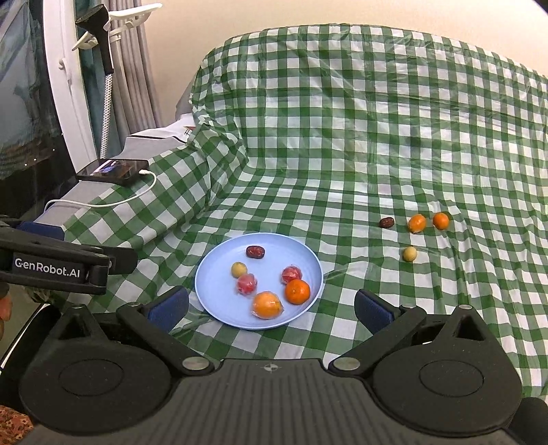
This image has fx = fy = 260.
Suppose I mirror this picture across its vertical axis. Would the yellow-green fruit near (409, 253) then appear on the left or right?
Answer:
left
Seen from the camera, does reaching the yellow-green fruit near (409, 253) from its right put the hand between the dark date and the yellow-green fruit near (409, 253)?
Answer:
no
